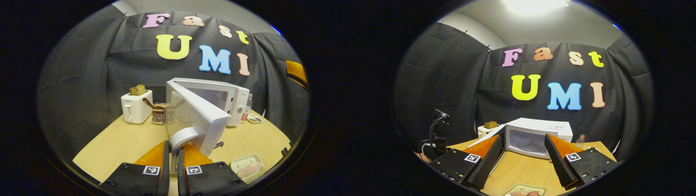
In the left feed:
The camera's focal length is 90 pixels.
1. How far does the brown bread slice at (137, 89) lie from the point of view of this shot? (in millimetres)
510mm
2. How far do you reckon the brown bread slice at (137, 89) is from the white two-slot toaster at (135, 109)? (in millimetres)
139mm
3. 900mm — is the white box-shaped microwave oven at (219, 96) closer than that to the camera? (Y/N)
Y
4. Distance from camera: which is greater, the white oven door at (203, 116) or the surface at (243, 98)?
the surface at (243, 98)
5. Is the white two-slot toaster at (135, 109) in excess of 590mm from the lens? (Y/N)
N
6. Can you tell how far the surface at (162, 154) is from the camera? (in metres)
0.094m
